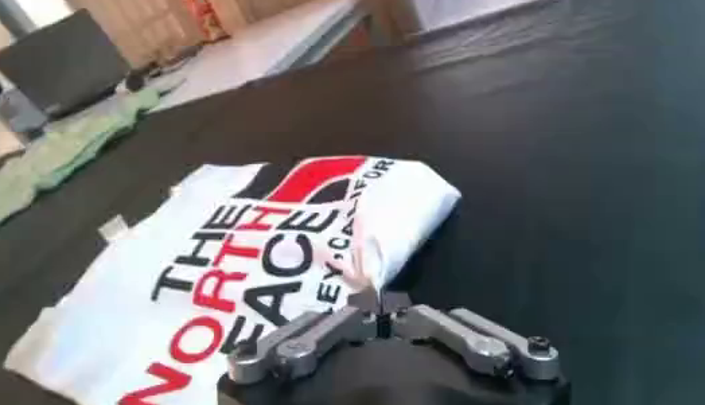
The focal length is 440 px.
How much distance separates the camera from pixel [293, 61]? Looks like 82.9 cm.
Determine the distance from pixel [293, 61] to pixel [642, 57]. Roughly 63.7 cm.
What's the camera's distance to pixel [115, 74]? Maybe 144.4 cm.
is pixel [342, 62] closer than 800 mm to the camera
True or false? True.
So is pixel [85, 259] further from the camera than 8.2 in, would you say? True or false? True.
